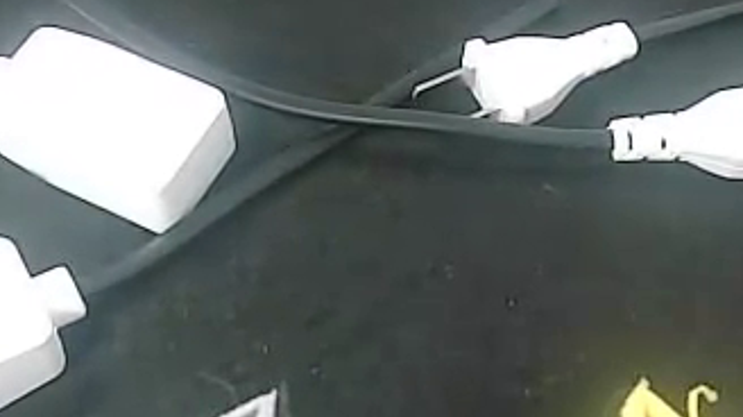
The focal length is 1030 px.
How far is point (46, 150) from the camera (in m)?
0.215
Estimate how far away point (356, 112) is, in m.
0.224
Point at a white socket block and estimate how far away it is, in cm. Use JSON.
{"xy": [132, 137], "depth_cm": 21.1}
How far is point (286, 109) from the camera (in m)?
0.224
